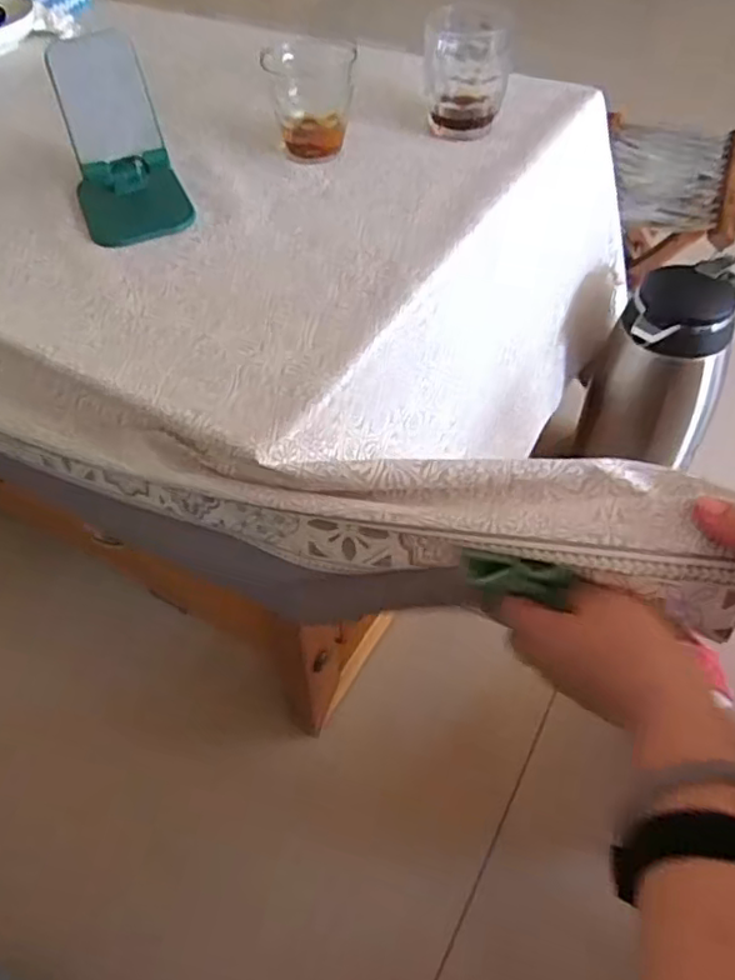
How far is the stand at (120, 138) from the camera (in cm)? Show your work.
Opposite edges: (78, 33), (147, 241)
Physical size: about 17.6 cm
Size in pixels = sqrt((147 - 78)^2 + (241 - 33)^2) = 219 px
Focal length: about 730 px
Depth = focal length * physical size / size in pixels = 730 * 17.6 / 219 = 58.7 cm
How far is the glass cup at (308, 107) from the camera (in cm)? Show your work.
Opposite edges: (307, 38), (307, 162)
Physical size: about 11.4 cm
Size in pixels = 162 - 38 = 124 px
Depth = focal length * physical size / size in pixels = 730 * 11.4 / 124 = 67.1 cm
